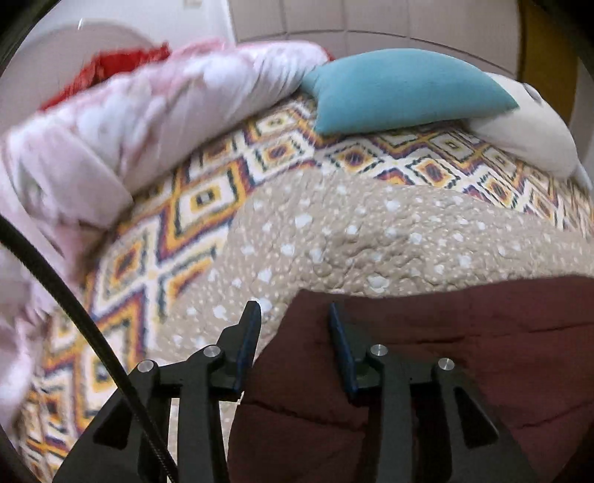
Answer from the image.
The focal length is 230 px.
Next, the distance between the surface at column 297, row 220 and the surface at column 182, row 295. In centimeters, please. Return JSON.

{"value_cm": 13.1}

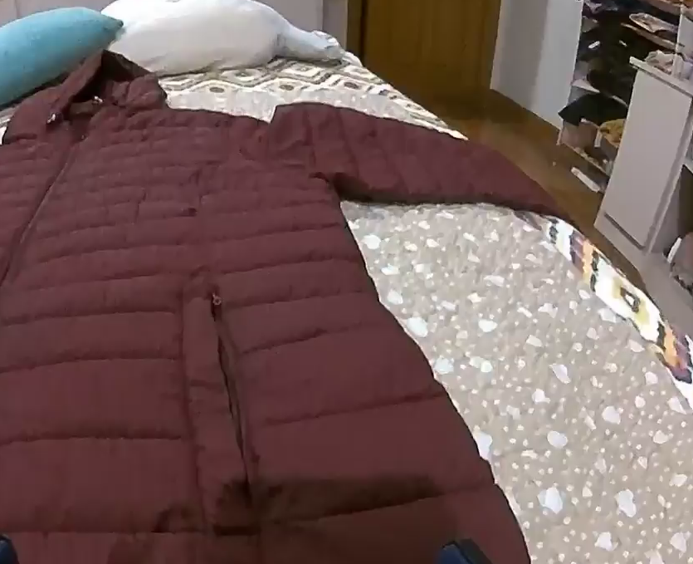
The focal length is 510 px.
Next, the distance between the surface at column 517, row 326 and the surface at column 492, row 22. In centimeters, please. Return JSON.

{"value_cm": 318.4}

